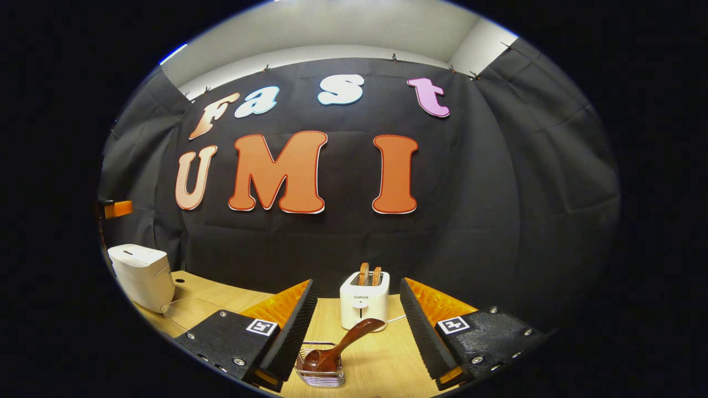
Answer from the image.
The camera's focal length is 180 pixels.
If I'm looking through this camera, how far away is the white toaster at x=362, y=300? Answer in cm. Roughly is fine. Digits only.
Answer: 37
What distance is the point at x=269, y=157 from the camera at? Answer in cm. Roughly is fine. Digits only.
Answer: 54
Checking: how far is the point at x=400, y=119 from my camera right now? Answer in cm. Roughly is fine. Digits only.
Answer: 61
How far off is the point at x=330, y=172 from whoever took this picture? Answer in cm. Roughly is fine. Digits only.
Answer: 57
Need depth of the point at x=350, y=224 from the camera. Answer in cm. Roughly is fine. Digits only.
Answer: 58
Give the depth of the point at x=487, y=292 relative to the camera. Answer in cm. Roughly is fine. Digits only.
Answer: 48
Work out how far the point at x=352, y=200 is from the camera's viewpoint. Answer in cm. Roughly is fine. Digits only.
Answer: 58
